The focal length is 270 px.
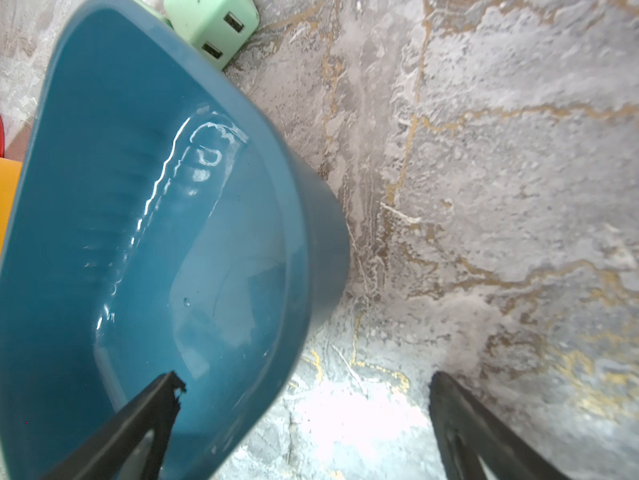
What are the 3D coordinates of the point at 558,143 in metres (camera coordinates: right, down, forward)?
(0.077, -0.029, 0.091)

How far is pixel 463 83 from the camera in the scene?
0.10 meters

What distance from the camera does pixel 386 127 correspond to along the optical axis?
0.376ft

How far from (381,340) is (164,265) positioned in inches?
5.84

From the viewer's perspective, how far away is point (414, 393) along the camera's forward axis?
0.369 ft

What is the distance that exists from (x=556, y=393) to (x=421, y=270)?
0.179ft

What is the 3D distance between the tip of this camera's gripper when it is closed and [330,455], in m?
0.06

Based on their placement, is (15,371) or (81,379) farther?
(81,379)

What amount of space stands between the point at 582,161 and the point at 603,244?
0.081ft

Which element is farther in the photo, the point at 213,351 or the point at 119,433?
the point at 213,351

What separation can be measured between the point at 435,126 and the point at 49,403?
0.905 ft

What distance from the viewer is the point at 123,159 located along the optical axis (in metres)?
0.16

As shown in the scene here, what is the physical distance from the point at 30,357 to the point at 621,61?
32.5cm

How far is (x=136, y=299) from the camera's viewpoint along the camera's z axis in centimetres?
19.4

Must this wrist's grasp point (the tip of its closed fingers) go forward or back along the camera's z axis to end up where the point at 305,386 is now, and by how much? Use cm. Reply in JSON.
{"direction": "forward", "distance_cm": 4.0}

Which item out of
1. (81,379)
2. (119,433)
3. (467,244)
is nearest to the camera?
(119,433)

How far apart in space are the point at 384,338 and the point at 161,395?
0.09m

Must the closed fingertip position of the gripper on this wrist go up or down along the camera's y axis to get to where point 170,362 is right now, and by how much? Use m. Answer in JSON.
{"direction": "down", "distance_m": 0.027}

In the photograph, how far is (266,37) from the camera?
0.14 metres

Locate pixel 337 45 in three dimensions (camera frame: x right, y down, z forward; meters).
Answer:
(0.008, -0.084, 0.123)

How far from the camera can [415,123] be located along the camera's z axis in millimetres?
110

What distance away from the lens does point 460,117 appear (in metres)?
0.10

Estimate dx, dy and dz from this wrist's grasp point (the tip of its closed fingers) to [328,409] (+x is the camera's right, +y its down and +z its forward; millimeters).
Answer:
(8, 26, 34)

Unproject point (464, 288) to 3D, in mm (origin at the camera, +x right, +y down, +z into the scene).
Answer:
(54, 17, 104)

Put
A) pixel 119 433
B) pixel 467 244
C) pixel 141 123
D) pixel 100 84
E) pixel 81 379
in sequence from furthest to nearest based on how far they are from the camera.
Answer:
pixel 81 379, pixel 141 123, pixel 100 84, pixel 467 244, pixel 119 433

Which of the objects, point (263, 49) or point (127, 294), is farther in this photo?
point (127, 294)

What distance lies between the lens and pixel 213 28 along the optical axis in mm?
131
